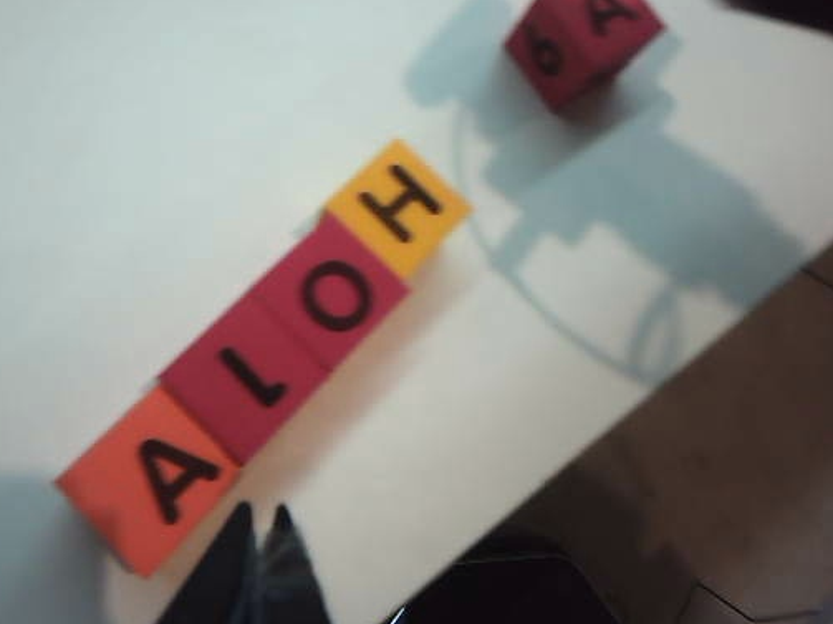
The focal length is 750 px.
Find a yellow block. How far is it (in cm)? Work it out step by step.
Position in the image: (394, 206)
Opposite edges: (360, 171), (437, 243)
Size in the image = √((437 - 360)² + (243 - 171)²) = 105 px
Physical size ≈ 4.8 cm
Depth = focal length · physical size / size in the image = 750 · 4.8 / 105 = 34.3 cm
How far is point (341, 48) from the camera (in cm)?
42.2
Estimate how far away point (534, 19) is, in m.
0.409
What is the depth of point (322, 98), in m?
0.410
